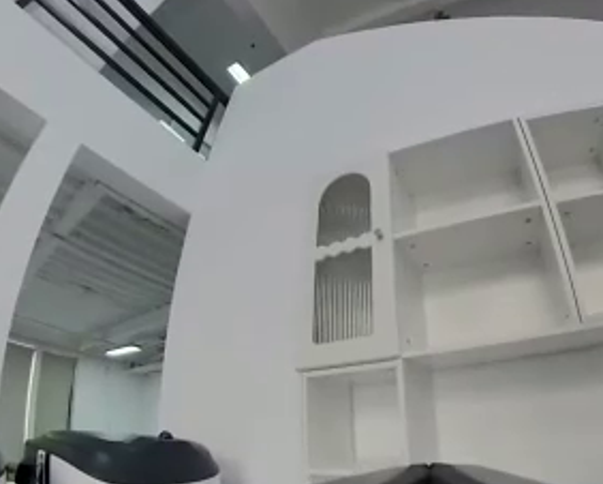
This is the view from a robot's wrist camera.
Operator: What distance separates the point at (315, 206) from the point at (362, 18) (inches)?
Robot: 190.4 in
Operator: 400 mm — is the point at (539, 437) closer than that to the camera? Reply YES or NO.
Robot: NO
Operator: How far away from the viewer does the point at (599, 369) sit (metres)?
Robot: 0.532 m
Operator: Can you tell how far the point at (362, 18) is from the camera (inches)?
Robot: 180.1 in
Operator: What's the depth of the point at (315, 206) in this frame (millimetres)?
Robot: 1060 mm
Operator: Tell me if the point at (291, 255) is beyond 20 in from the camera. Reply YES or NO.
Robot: YES
